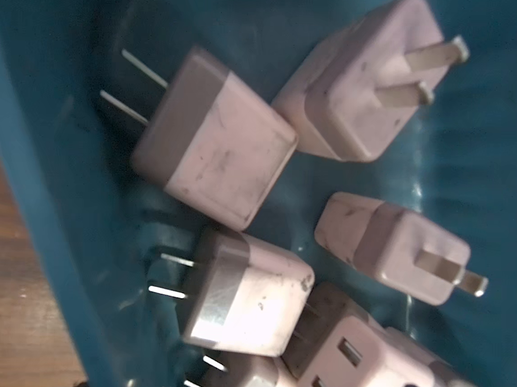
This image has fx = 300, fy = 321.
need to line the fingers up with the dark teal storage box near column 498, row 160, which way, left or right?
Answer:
right
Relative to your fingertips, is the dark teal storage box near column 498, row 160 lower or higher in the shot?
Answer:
higher
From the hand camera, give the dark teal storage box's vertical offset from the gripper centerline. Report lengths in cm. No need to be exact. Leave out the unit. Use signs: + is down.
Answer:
-5
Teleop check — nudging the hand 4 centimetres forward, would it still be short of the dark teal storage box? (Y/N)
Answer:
Y
